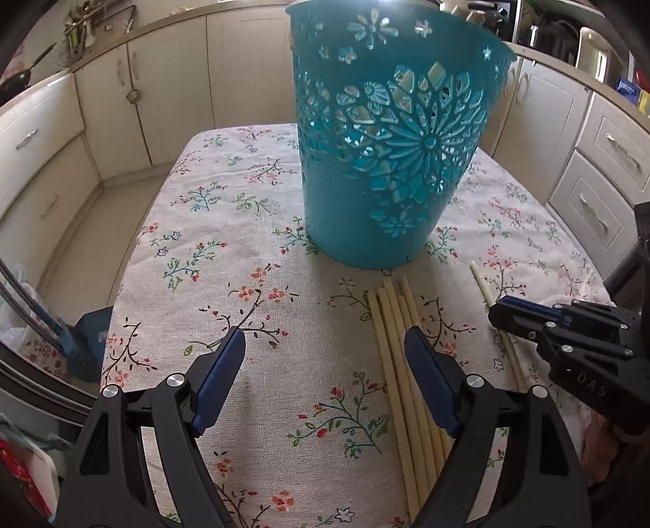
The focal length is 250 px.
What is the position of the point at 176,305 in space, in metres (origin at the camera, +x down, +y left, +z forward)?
(0.027, 0.094, 0.140)

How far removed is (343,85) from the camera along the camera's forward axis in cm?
8.3

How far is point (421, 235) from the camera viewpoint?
0.155 meters

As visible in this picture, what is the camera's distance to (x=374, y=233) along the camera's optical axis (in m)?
0.144

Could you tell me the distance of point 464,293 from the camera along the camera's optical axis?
0.163 metres

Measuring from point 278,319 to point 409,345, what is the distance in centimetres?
7.4

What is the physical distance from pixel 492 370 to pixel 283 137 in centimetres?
33.9

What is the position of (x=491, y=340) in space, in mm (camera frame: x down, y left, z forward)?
(52, -114, 136)

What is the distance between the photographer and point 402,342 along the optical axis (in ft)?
0.442

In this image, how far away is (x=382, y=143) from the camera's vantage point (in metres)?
0.097

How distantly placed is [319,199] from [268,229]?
0.196 feet

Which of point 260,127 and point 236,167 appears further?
point 260,127

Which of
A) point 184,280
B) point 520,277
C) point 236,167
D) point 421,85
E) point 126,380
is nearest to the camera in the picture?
point 421,85

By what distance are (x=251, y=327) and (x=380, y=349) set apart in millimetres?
75

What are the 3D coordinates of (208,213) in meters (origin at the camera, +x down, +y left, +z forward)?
(-0.044, 0.099, 0.197)

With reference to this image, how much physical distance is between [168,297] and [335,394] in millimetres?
121

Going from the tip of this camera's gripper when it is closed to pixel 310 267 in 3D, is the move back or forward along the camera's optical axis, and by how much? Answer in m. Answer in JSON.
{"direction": "forward", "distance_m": 0.040}

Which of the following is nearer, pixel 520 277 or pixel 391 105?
pixel 391 105

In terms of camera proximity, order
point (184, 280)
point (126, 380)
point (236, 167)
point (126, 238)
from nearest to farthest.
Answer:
point (126, 380) → point (184, 280) → point (236, 167) → point (126, 238)

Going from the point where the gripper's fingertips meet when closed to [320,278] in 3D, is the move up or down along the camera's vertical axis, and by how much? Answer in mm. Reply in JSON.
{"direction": "up", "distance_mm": 25}

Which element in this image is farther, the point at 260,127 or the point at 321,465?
the point at 260,127

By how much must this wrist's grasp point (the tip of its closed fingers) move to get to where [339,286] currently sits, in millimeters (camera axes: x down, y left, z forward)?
(-20, -10, 31)

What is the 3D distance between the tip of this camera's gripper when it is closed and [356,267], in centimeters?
5.8

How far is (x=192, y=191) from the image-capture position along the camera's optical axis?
0.216 metres

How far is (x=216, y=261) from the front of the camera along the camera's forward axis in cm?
16.6

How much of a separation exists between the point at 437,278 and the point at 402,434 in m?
0.112

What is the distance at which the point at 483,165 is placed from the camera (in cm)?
31.2
